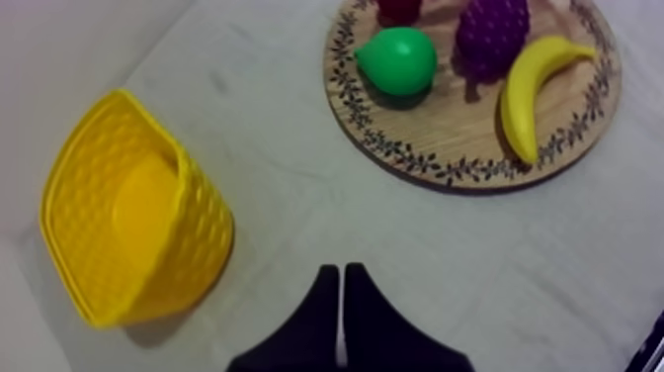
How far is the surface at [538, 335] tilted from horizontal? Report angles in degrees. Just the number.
0
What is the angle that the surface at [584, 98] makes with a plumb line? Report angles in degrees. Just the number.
82
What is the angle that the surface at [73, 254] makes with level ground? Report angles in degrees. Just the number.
83
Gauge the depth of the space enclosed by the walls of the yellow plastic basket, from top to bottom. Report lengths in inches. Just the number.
4
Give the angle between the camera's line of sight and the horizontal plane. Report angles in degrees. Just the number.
64
